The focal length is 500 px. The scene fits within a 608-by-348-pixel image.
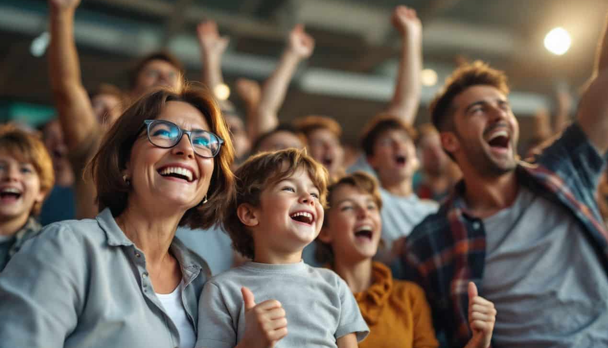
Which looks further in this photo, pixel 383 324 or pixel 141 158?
pixel 383 324

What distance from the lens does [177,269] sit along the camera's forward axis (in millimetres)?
1671

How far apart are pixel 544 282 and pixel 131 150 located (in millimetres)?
1739

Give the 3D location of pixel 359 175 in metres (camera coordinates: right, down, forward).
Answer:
(0.25, 0.01, 2.32)

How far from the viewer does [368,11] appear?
813 centimetres

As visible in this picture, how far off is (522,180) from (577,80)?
9.43 meters

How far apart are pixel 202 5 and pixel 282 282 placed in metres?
6.80

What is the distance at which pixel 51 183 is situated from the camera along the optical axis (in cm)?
238

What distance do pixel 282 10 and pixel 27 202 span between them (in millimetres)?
6120

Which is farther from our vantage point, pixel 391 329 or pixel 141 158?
pixel 391 329

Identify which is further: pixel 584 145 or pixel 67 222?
pixel 584 145

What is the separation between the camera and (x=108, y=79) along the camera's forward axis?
28.5 feet

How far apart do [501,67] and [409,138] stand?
734cm

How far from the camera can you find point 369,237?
217 centimetres

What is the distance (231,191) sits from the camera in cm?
175

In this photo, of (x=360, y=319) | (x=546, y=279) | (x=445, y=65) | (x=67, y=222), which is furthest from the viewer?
(x=445, y=65)

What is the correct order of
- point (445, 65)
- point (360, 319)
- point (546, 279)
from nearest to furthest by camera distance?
point (360, 319) → point (546, 279) → point (445, 65)

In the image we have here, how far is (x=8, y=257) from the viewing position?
2052mm

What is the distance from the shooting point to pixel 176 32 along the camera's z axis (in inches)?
298

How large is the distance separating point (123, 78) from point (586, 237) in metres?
7.93

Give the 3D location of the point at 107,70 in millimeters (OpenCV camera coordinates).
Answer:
(-3285, -1718, 8338)

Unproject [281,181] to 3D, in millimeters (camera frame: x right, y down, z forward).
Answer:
(-78, 27, 1741)

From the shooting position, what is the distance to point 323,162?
3.41 metres
